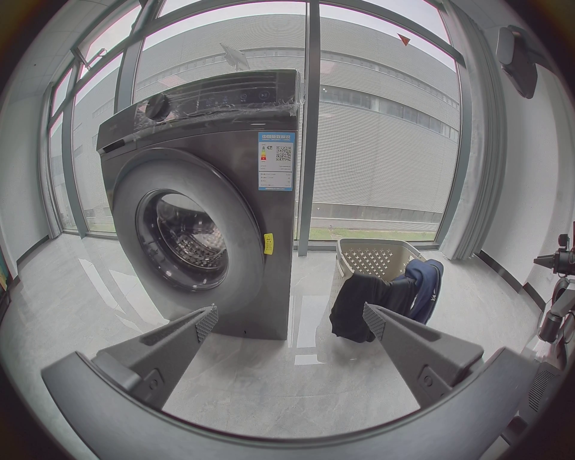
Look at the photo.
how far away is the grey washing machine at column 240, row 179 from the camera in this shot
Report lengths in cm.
28.7 cm.
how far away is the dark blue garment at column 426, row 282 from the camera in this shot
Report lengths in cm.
40.5 cm.
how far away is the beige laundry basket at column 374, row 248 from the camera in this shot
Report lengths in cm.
66.8 cm.
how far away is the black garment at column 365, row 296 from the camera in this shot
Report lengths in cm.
43.2 cm.
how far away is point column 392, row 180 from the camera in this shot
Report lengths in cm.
104.5 cm.
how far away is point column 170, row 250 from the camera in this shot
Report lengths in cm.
46.2 cm.
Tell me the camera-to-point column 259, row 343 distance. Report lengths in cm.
54.6 cm.
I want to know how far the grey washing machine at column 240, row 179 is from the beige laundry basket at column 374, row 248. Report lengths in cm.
65.4 cm.
